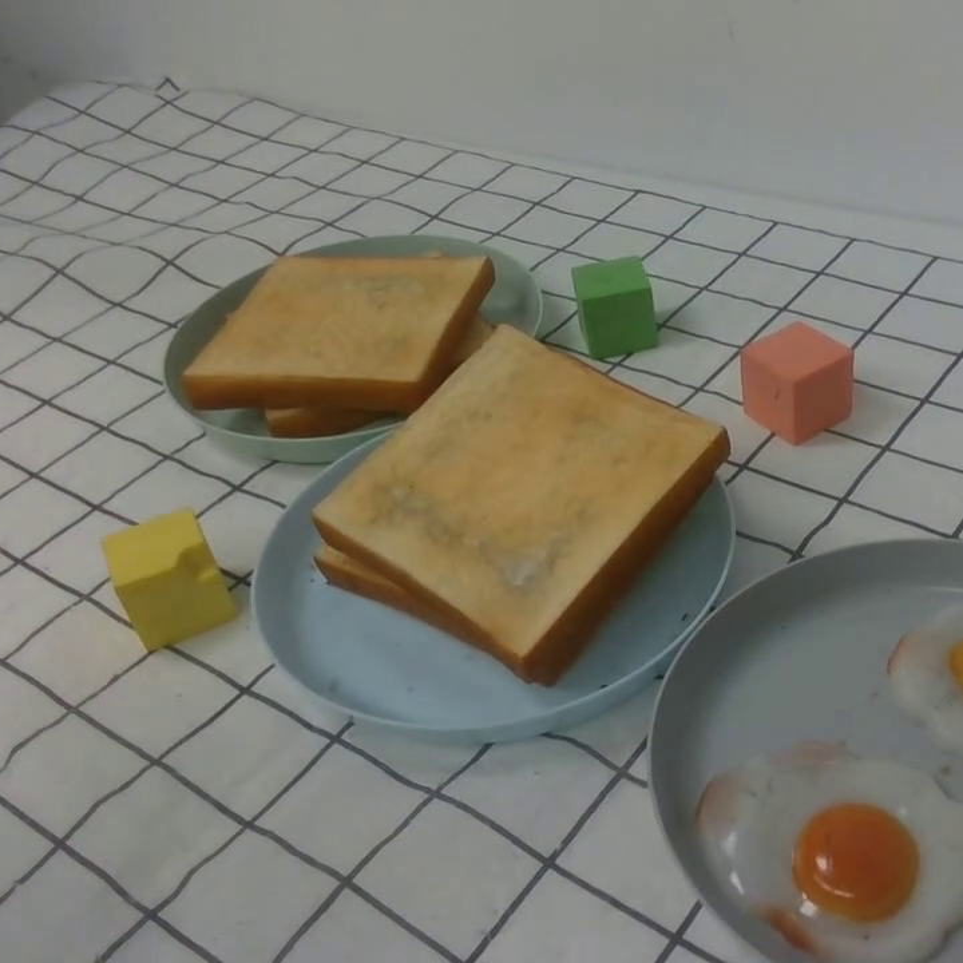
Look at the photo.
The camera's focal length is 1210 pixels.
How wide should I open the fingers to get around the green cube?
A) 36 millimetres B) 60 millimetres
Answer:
A)
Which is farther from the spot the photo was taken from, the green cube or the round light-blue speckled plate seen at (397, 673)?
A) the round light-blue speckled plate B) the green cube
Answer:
B)
